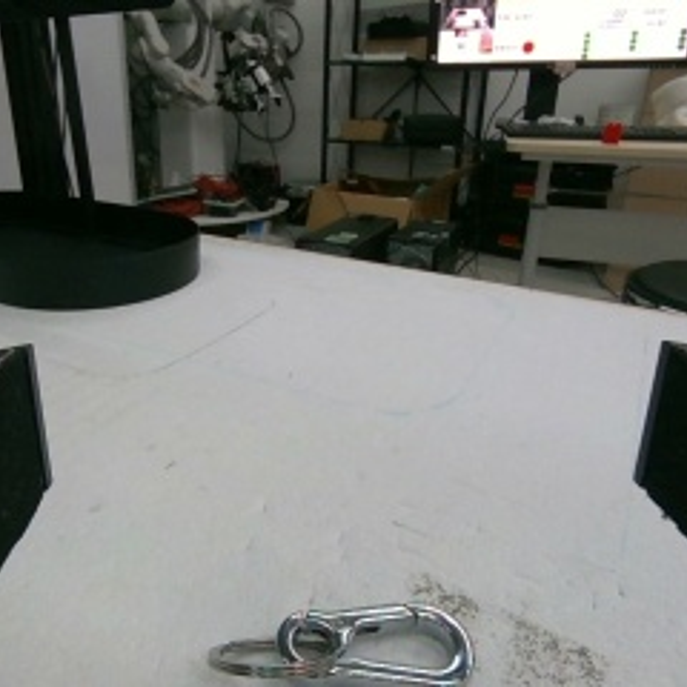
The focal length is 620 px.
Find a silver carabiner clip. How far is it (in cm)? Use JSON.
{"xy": [376, 645], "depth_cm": 15.8}
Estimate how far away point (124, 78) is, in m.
2.72
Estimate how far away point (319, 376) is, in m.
0.30
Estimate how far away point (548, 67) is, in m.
1.54
